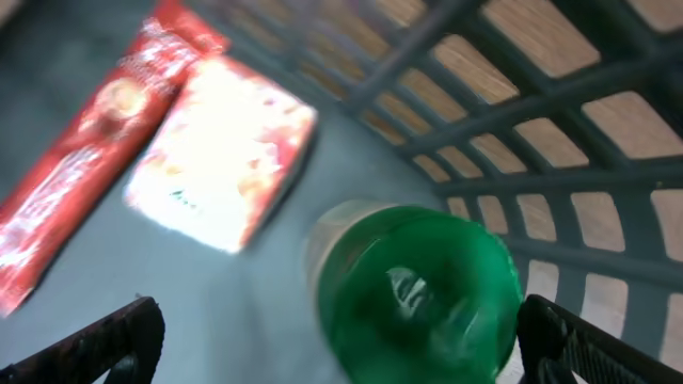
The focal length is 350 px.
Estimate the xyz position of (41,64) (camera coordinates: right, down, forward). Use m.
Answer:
(-0.130, -0.055, 0.148)

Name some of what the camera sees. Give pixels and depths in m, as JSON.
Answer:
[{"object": "red sachet", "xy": [74, 160], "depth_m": 0.151}, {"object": "red-and-white packet", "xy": [223, 149], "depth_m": 0.157}]

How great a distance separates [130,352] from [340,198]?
12.1cm

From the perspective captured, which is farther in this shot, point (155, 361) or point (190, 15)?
point (190, 15)

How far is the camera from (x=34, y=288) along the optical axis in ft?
0.511

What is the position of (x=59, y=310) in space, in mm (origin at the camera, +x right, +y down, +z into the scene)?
(-131, 55, 158)

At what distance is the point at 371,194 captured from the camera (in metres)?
0.189

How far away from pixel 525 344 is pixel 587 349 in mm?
23

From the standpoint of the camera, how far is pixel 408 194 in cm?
19.3

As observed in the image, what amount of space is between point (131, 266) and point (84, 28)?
0.109 meters

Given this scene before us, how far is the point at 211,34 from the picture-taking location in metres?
0.162

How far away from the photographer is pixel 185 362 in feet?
0.562

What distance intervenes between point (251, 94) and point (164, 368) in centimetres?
14.0

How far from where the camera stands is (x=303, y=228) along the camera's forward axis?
181mm

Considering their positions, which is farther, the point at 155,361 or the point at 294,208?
the point at 294,208

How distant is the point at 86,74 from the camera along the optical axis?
0.154 metres

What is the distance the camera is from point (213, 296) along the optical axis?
0.173 m
